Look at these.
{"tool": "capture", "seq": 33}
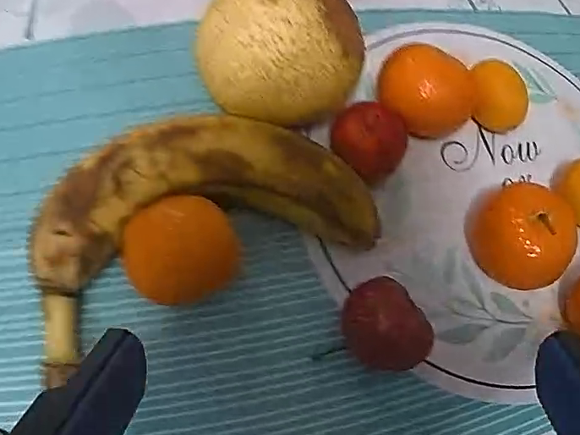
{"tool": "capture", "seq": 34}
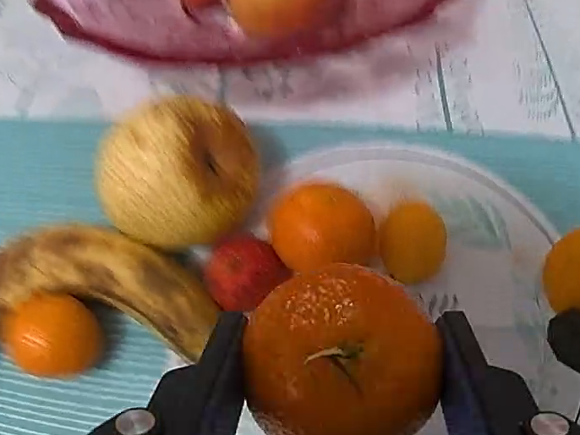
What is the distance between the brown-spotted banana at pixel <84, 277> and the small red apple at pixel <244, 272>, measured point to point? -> 71 mm
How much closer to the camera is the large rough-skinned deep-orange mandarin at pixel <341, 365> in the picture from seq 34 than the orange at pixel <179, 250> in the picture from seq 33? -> 68 mm
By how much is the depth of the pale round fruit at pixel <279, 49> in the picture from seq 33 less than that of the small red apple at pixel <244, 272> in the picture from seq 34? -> 33 mm
